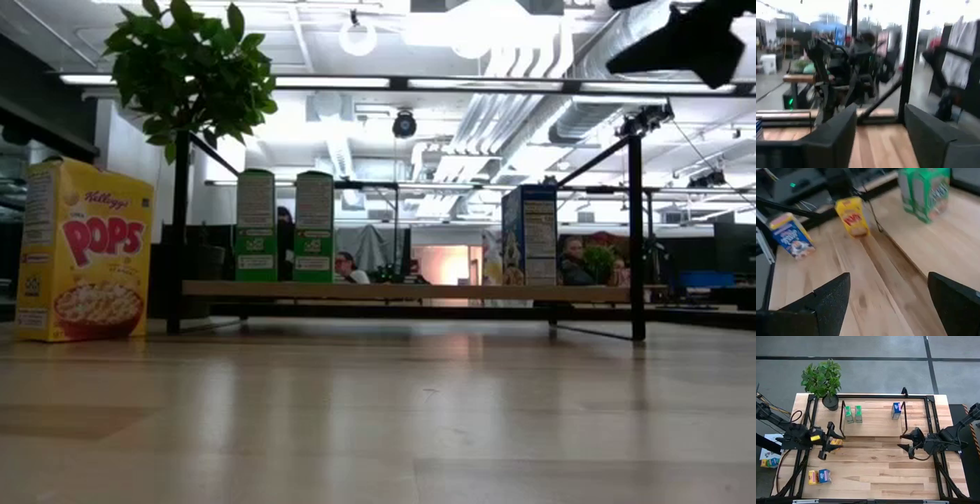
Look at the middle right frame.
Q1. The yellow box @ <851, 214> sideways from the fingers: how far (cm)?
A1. Roughly 9.2 centimeters left for the yellow box @ <851, 214>.

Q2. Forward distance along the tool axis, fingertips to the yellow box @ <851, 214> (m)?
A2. Roughly 0.378 meters ahead of the tips.

